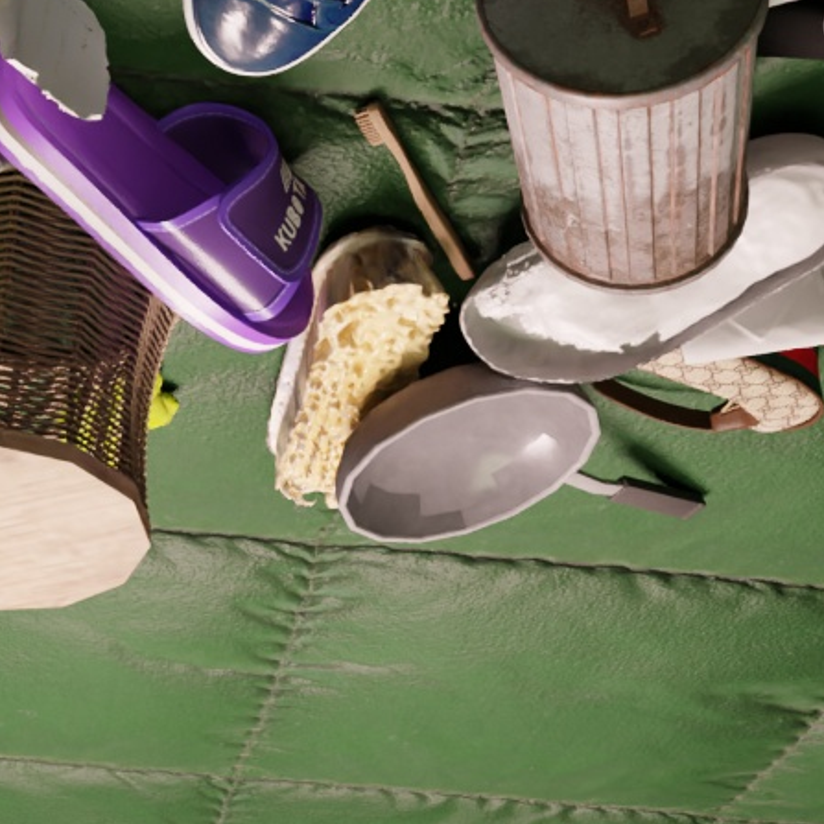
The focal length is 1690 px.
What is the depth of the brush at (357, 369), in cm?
111.4
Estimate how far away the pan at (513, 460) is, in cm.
116.1
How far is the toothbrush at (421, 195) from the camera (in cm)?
100.9
